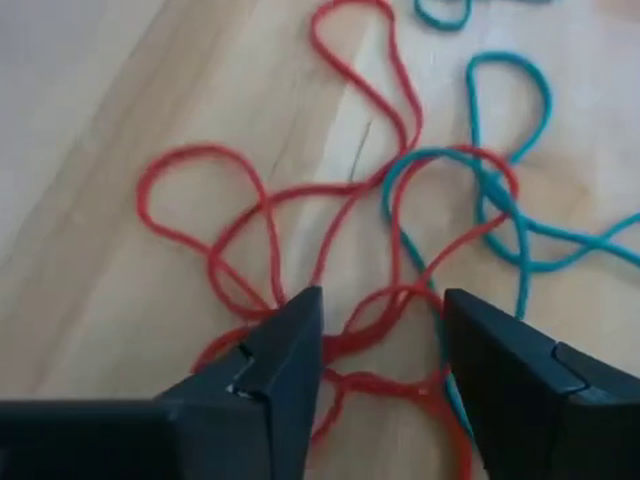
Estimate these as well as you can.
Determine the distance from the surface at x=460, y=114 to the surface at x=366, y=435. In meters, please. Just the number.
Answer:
0.107
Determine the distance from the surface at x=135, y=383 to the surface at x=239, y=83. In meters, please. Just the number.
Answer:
0.099
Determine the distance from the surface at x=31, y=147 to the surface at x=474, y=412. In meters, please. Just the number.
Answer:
0.142
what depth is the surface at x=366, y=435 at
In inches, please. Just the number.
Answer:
4.0
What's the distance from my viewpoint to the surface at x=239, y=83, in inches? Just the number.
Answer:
5.9
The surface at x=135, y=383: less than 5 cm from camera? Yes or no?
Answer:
no
